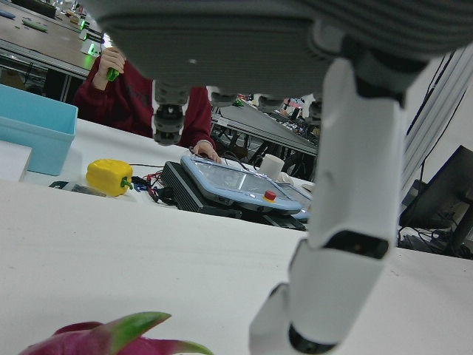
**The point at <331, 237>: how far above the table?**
0.253 meters

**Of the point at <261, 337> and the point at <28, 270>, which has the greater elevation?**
the point at <261, 337>

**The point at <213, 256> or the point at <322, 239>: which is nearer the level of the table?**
the point at <213, 256>

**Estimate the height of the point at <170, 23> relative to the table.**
0.283 meters

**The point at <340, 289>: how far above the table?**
0.242 meters

